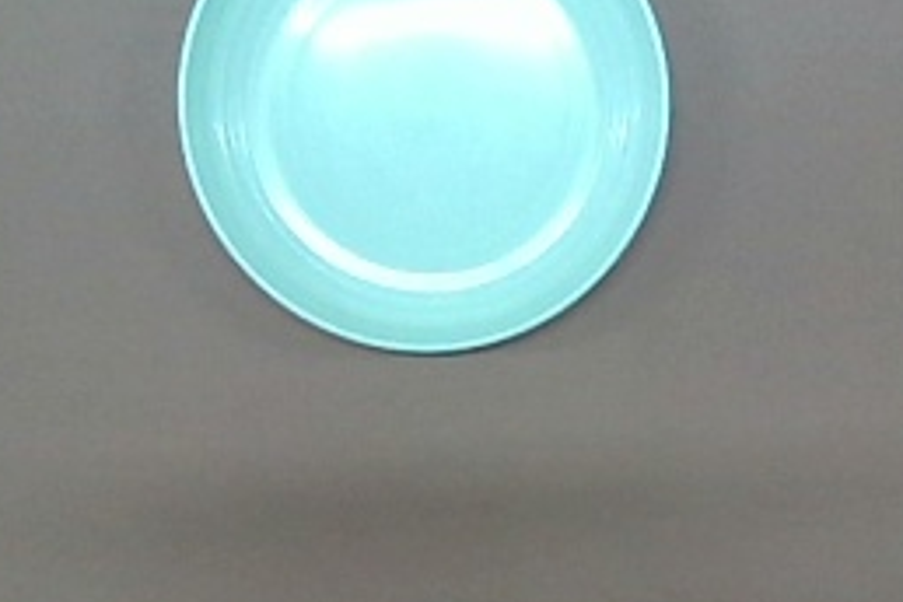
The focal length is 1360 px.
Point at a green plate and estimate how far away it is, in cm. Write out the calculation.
Pixel: (425, 78)
Endpoints: (180, 103), (666, 103)
Size in pixels = 666 − 180 = 486 px
Actual size ≈ 19.5 cm
Depth = focal length × actual size ÷ size in pixels = 1360 × 19.5 ÷ 486 = 54.6 cm
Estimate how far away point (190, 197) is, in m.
0.573
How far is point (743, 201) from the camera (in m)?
0.577
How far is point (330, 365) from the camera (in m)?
0.585
